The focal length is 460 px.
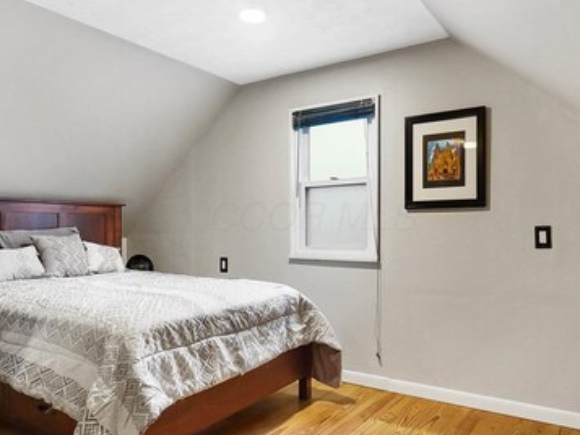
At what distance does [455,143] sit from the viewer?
290 centimetres

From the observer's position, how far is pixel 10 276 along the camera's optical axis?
3.09 meters

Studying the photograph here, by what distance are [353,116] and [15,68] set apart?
2.16 m

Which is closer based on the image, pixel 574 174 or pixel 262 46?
pixel 574 174

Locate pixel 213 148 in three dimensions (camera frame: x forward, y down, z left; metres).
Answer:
(4.14, -0.61, 0.66)

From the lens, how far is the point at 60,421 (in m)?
2.08

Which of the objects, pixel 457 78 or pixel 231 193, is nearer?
pixel 457 78

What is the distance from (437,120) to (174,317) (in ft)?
6.61

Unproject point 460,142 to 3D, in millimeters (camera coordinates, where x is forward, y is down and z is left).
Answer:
(2877, -479, -1085)

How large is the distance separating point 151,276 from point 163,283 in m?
0.42

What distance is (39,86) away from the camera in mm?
3033

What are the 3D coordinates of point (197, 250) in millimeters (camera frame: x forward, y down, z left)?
(4220, 297, 819)

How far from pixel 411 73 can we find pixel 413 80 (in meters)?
0.05

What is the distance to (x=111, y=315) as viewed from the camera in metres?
2.05

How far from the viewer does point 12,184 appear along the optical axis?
3539 millimetres

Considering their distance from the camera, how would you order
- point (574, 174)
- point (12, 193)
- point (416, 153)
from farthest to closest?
point (12, 193) > point (416, 153) > point (574, 174)

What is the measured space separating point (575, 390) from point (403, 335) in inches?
40.3

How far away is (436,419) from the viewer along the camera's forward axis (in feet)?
8.78

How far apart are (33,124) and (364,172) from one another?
2.30 m

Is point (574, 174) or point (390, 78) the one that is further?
point (390, 78)

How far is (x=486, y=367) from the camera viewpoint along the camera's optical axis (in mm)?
2781

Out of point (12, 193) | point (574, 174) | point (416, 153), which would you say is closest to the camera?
point (574, 174)

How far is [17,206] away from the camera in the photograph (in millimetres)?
3641
